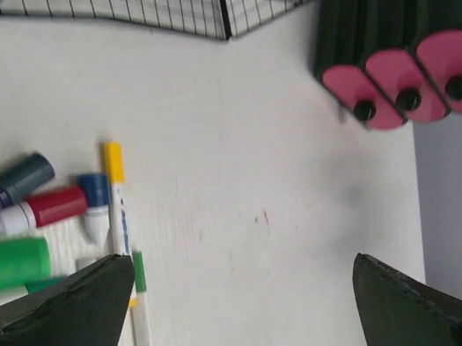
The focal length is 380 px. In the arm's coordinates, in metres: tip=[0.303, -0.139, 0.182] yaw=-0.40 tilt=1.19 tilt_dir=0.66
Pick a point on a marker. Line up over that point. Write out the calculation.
Marker: pixel (28, 175)
Where the gripper would land: (56, 252)
Offset right in the image ≈ -0.024 m
Offset up in the image ≈ 0.046 m
Image right, in the arm's axes = (cos(yaw), sin(yaw)) = (cos(-0.40), sin(-0.40)) = (0.921, -0.389)
Image up, in the arm's axes = (-sin(yaw), cos(yaw)) = (0.389, 0.921)
Move = offset right × image right + offset up × image up = -0.024 × (0.921, -0.389) + 0.046 × (0.389, 0.921) = (-0.004, 0.052) m
Goal = tip + move = (0.303, -0.139) + (-0.004, 0.052) = (0.299, -0.087) m
Distance to move = √((-0.004)² + 0.052²) = 0.052 m
Lined up before the move (within 0.02 m)? 0.052 ≥ 0.02, so no
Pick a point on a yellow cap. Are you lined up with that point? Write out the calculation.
Yellow cap: pixel (113, 151)
Where the gripper would land: (56, 252)
Offset right in the image ≈ 0.036 m
Offset up in the image ≈ 0.073 m
Image right, in the arm's axes = (cos(yaw), sin(yaw)) = (cos(-0.40), sin(-0.40)) = (0.921, -0.389)
Image up, in the arm's axes = (-sin(yaw), cos(yaw)) = (0.389, 0.921)
Move = offset right × image right + offset up × image up = 0.036 × (0.921, -0.389) + 0.073 × (0.389, 0.921) = (0.062, 0.053) m
Goal = tip + move = (0.303, -0.139) + (0.062, 0.053) = (0.365, -0.086) m
Distance to move = √(0.062² + 0.053²) = 0.082 m
Lined up (within 0.02 m)? 0.082 ≥ 0.02, so no
